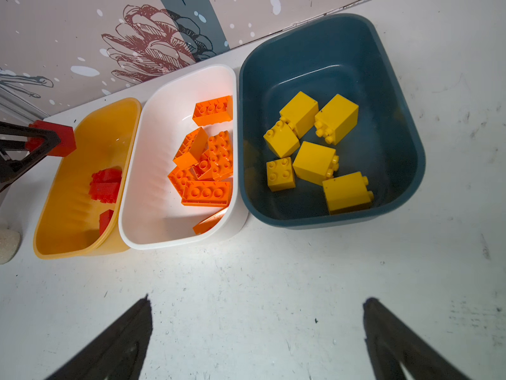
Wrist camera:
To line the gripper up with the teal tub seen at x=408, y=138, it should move one hundred thirty-three millimetres right and forty millimetres up.
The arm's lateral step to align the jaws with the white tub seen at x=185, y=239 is seventy-two millimetres left.
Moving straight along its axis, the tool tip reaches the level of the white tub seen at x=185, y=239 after one hundred thirteen millimetres.
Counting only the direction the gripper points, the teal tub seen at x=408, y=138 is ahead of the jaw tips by one hundred twenty millimetres.
